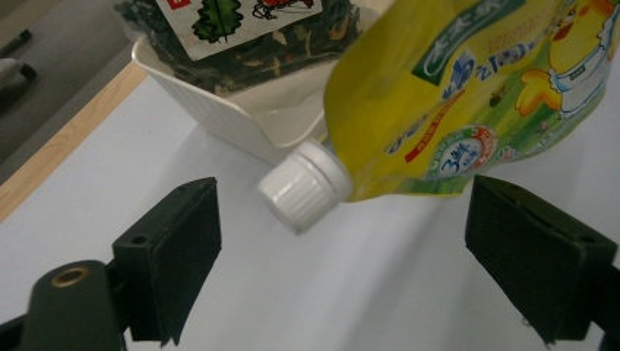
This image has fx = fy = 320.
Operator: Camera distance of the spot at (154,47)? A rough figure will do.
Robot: 221 millimetres or so.
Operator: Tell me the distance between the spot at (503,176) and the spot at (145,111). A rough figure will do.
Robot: roughly 337 millimetres
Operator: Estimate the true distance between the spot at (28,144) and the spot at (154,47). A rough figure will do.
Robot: Estimated: 1397 millimetres.
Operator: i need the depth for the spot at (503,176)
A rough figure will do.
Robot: I'd say 234 millimetres.
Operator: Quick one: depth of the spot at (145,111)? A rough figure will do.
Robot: I'd say 330 millimetres.
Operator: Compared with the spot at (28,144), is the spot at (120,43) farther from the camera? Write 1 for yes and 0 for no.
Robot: 1
